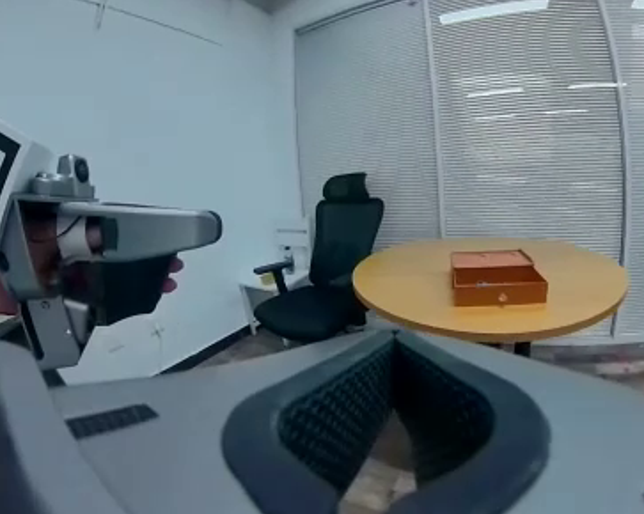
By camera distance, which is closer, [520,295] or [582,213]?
[520,295]

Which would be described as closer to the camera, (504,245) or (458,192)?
(504,245)

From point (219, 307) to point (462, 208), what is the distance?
1.737 metres

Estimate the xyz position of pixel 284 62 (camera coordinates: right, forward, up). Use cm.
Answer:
(-38.6, 185.7, 151.1)

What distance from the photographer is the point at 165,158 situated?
5.006 feet

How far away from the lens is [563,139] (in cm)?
93.5

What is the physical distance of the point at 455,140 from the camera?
130.5 centimetres

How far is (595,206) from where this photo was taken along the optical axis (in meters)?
0.928

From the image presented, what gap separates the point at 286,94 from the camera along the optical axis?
75.39 inches

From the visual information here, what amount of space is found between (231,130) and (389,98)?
112.8 cm

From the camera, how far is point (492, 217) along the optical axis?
130.2cm

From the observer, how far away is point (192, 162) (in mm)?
1656

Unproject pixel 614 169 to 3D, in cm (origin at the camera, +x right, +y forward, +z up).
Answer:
(149.5, 80.3, 39.9)

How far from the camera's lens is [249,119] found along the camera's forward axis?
1907mm

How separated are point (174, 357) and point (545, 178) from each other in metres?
2.442

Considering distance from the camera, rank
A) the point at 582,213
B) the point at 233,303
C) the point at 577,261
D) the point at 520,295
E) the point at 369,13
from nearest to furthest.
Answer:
1. the point at 520,295
2. the point at 577,261
3. the point at 582,213
4. the point at 369,13
5. the point at 233,303

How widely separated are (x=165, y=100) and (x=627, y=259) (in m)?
2.856
